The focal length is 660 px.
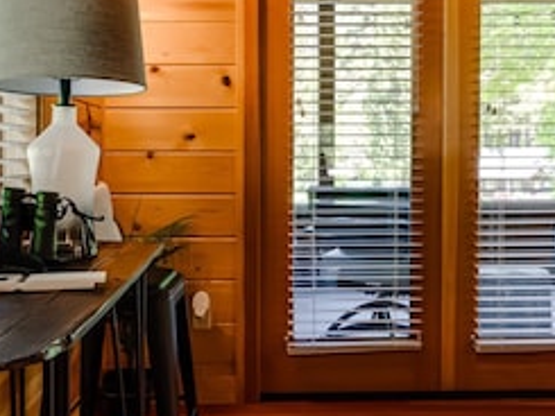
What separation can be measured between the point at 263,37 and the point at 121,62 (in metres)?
1.25

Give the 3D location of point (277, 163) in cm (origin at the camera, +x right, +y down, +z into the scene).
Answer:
(0, -18, 268)

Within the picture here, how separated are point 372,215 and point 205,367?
0.91 meters

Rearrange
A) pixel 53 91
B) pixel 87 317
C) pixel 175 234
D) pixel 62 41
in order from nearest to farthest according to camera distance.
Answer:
pixel 87 317 → pixel 62 41 → pixel 53 91 → pixel 175 234

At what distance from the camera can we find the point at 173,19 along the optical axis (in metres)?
2.62

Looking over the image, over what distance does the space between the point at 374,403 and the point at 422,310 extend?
419mm

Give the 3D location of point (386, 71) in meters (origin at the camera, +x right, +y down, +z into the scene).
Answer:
(0.43, -0.55, 2.65)

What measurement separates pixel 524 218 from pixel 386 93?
75 centimetres

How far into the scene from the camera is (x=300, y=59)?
2640 millimetres

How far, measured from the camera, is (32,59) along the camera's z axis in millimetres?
1371

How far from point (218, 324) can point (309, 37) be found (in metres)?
1.22

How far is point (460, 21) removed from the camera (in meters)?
2.66

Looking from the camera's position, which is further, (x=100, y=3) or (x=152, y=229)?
(x=152, y=229)

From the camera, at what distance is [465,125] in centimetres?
268

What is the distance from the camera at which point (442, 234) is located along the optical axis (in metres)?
2.72

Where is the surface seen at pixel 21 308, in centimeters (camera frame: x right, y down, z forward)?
(-45, 17, 116)

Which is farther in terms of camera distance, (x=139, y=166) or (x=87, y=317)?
(x=139, y=166)

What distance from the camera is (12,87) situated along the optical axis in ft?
5.19

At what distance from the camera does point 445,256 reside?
2727mm

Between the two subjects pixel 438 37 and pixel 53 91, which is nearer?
pixel 53 91

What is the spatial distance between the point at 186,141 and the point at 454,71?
43.9 inches

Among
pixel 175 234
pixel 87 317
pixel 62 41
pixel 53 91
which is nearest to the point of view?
pixel 87 317

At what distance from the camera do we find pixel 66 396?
1120 mm
